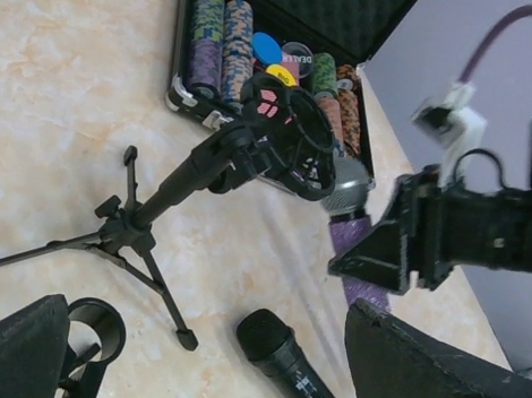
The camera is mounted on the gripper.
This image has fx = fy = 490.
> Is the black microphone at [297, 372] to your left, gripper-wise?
no
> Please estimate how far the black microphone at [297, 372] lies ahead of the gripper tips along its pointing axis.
about 4.6 inches
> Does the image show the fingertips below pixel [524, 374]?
no
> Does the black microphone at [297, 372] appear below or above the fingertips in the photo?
below
